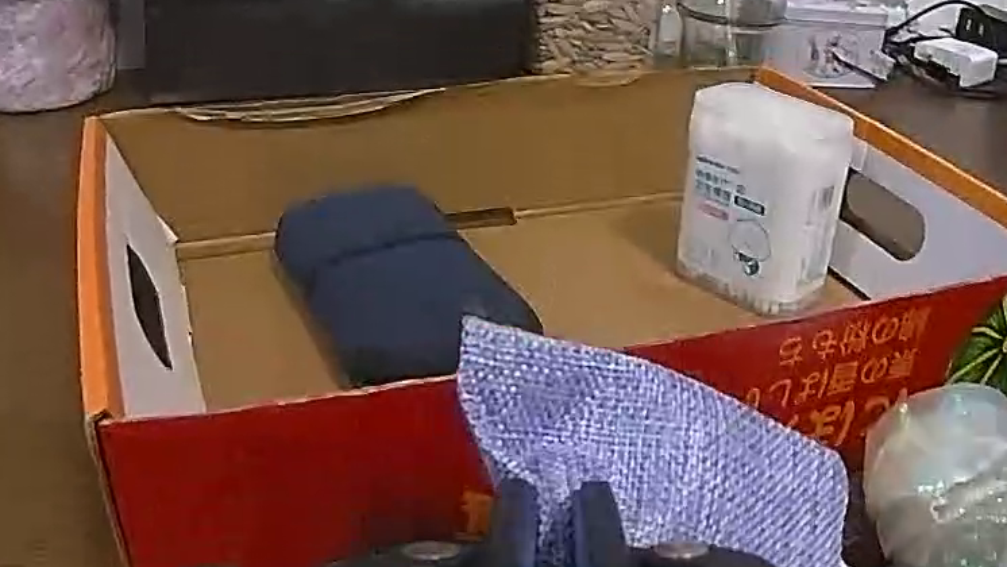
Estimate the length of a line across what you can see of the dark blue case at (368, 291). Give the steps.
Real span ≈ 7.0 cm
Endpoints: (310, 321), (468, 242)
Span in the image = √((468 − 310)² + (321 − 242)²) = 177 px
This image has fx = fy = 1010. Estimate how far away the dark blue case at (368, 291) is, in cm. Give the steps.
Depth = focal length × real span ÷ span in the image = 1010 × 7.0 ÷ 177 = 39.9 cm
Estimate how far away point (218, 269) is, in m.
0.427
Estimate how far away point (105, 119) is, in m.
0.399
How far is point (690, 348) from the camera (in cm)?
26.6
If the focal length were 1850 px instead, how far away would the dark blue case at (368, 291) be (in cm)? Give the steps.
Depth = focal length × real span ÷ span in the image = 1850 × 7.0 ÷ 177 = 73.2 cm
